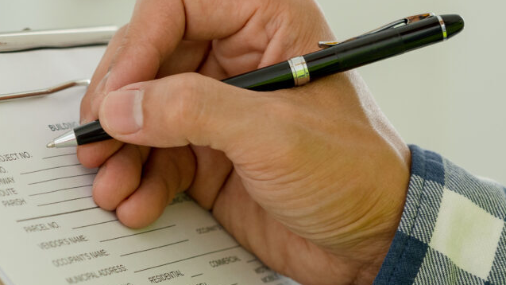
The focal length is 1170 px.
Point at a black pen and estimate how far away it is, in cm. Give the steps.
Pixel: (318, 63)
Opposite edges: (46, 146), (461, 20)
Size in pixels = sqrt((461 - 46)^2 + (146 - 20)^2) = 434 px
True size ≈ 15.2 cm
Distance from the camera = focal length * true size / size in pixels = 1170 * 15.2 / 434 = 41.0 cm
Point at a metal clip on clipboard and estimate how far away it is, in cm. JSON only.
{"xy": [14, 45], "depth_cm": 41.7}
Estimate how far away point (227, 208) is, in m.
0.439
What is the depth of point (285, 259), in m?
0.430
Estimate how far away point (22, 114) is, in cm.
39.9
